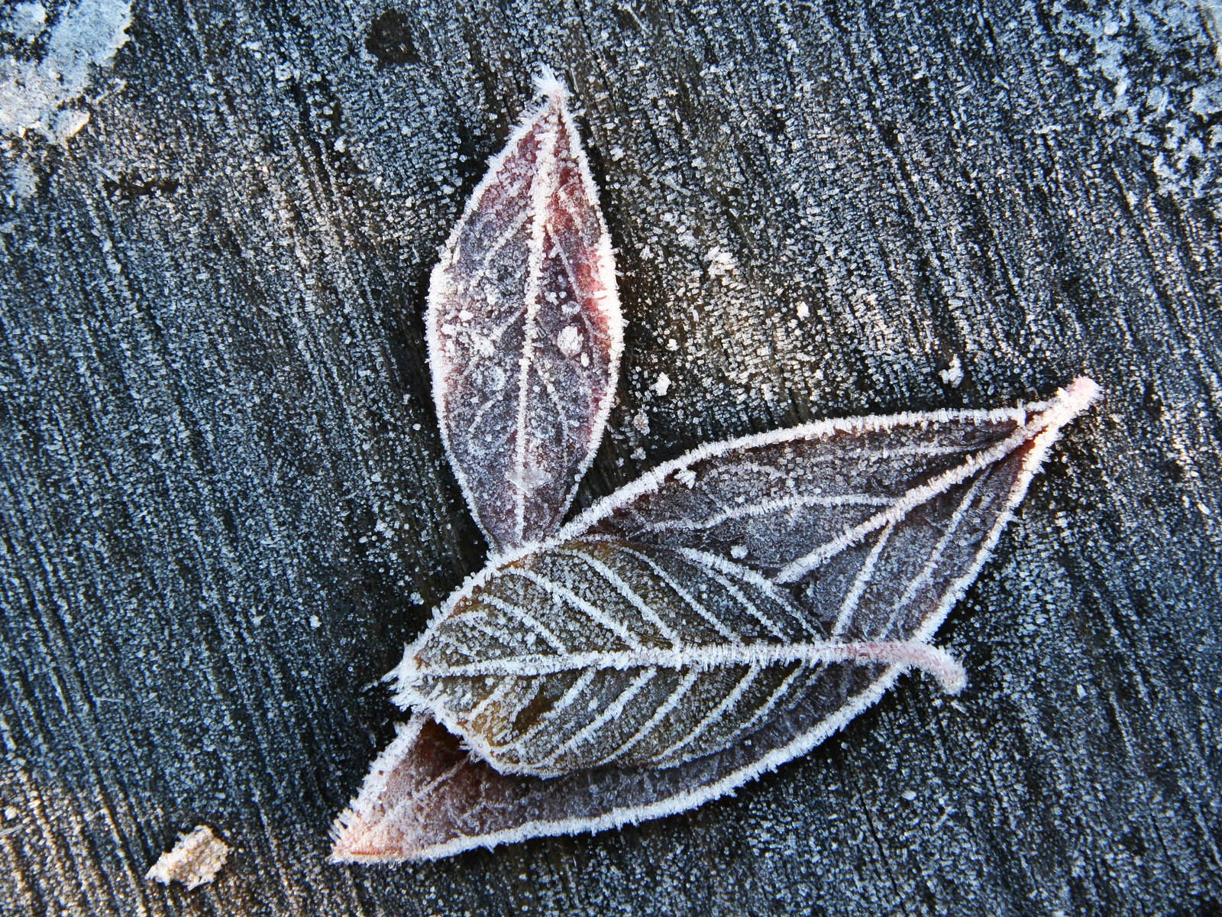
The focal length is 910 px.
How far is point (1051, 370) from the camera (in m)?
0.047
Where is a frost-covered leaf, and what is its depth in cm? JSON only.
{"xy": [822, 575], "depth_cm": 4.5}
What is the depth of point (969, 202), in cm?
4.8
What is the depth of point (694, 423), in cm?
4.8
